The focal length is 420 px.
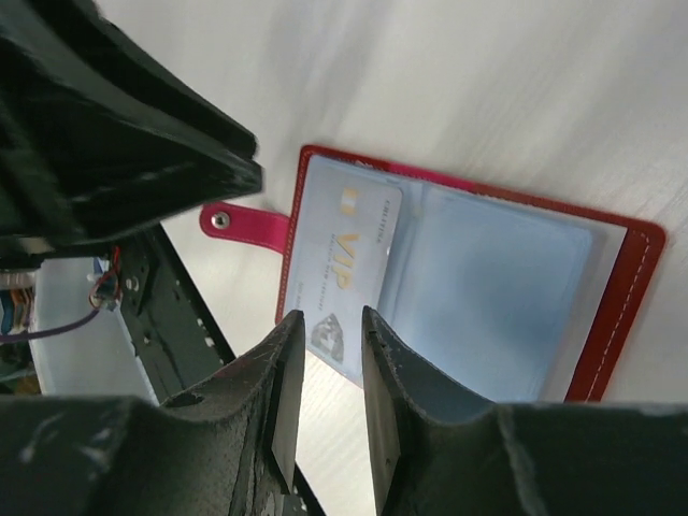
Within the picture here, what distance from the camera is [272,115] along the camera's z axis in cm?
23.9

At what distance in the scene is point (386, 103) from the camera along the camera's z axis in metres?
0.182

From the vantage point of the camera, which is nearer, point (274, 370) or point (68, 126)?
point (274, 370)

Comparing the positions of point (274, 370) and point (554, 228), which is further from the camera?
point (554, 228)

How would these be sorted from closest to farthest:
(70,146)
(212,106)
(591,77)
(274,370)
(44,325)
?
(274,370) → (591,77) → (70,146) → (212,106) → (44,325)

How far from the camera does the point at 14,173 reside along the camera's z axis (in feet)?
0.460

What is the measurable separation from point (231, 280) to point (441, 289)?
0.548 ft

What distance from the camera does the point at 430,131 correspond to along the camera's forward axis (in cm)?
16.8

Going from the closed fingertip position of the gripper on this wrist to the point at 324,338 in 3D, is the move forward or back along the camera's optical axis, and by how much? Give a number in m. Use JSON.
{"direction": "forward", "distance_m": 0.059}

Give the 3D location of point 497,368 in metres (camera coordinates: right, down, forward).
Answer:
(0.053, 0.037, 0.146)

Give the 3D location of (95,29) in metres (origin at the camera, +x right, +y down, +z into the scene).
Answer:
(-0.094, -0.087, 0.156)

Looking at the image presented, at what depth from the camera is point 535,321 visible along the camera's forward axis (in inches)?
5.35

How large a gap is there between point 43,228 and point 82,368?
1.601 feet

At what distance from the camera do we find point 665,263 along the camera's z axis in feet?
0.385

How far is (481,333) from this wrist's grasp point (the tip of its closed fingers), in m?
0.053

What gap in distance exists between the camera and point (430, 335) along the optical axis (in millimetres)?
164

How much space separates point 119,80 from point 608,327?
0.198 metres

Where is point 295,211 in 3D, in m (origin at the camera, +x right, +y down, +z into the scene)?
(-0.026, -0.027, 0.227)

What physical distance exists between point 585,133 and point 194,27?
0.278 meters

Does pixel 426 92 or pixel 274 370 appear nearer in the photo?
pixel 274 370

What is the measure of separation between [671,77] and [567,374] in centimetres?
8.9

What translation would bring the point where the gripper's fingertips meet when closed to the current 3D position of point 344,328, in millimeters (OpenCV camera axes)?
(4, 11, 48)

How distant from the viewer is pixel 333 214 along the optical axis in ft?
0.654

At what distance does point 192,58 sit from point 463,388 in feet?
1.009

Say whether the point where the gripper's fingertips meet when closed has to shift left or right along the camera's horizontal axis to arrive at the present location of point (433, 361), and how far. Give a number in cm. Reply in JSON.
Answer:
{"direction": "right", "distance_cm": 3.9}

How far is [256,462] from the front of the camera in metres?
0.062

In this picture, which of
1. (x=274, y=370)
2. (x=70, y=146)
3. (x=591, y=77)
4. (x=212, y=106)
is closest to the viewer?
(x=274, y=370)
